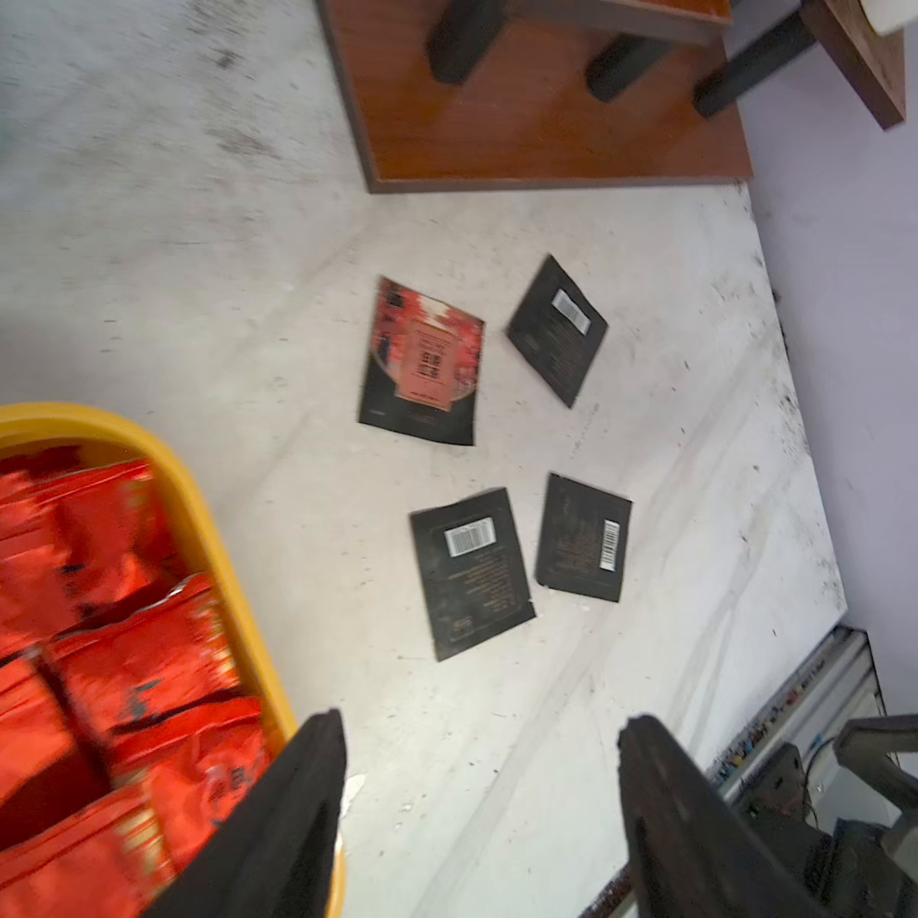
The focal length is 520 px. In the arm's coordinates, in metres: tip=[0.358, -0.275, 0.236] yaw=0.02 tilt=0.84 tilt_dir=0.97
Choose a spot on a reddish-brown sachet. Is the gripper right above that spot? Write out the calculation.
Reddish-brown sachet: pixel (96, 868)
Where the gripper would land: (267, 622)
Gap right in the image ≈ -0.061 m
Gap up in the image ≈ -0.070 m
Image right, in the arm's axes = (cos(yaw), sin(yaw)) = (cos(0.02), sin(0.02)) = (1.000, 0.020)
Image up, in the arm's axes = (-sin(yaw), cos(yaw)) = (-0.020, 1.000)
Move = gap right × image right + gap up × image up = -0.061 × (1.000, 0.020) + (-0.070) × (-0.020, 1.000) = (-0.060, -0.071) m
Goal = tip + move = (0.358, -0.275) + (-0.060, -0.071) = (0.298, -0.346) m
Distance to move = √((-0.060)² + (-0.071)²) = 0.093 m
Lined up (within 0.02 m)? 0.093 ≥ 0.02, so no
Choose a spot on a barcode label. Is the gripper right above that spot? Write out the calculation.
Barcode label: pixel (468, 537)
Where the gripper would land: (267, 622)
Gap right in the image ≈ 0.122 m
Gap up in the image ≈ 0.043 m
Image right, in the arm's axes = (cos(yaw), sin(yaw)) = (cos(0.02), sin(0.02)) = (1.000, 0.020)
Image up, in the arm's axes = (-sin(yaw), cos(yaw)) = (-0.020, 1.000)
Move = gap right × image right + gap up × image up = 0.122 × (1.000, 0.020) + 0.043 × (-0.020, 1.000) = (0.121, 0.045) m
Goal = tip + move = (0.358, -0.275) + (0.121, 0.045) = (0.479, -0.230) m
Distance to move = √(0.121² + 0.045²) = 0.129 m
Lined up (within 0.02 m)? 0.129 ≥ 0.02, so no
